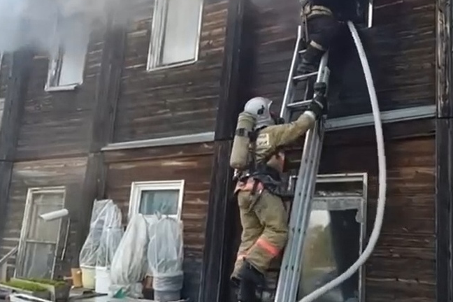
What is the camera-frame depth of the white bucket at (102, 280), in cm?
668.8
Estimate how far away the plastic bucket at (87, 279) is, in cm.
698.4
